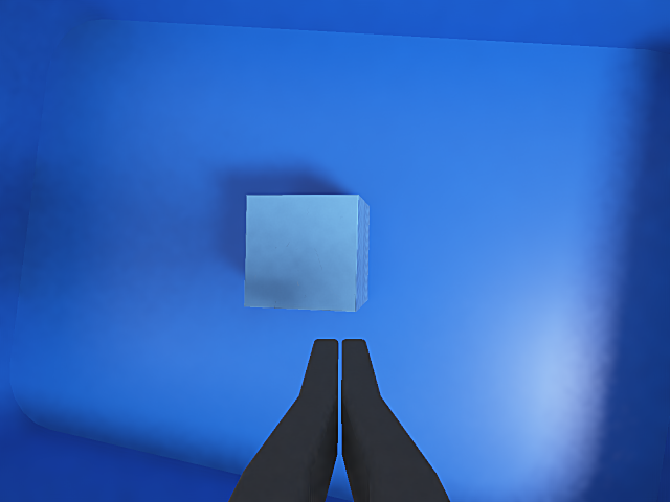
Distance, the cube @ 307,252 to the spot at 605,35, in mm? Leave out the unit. 140
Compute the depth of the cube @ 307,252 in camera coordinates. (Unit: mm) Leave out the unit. 159
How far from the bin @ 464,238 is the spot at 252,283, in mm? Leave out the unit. 89
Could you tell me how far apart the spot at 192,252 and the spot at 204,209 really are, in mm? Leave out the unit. 21
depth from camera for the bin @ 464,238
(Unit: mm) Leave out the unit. 189
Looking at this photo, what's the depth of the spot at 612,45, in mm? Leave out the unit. 178
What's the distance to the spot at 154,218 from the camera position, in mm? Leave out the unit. 214
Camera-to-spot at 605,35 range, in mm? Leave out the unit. 171
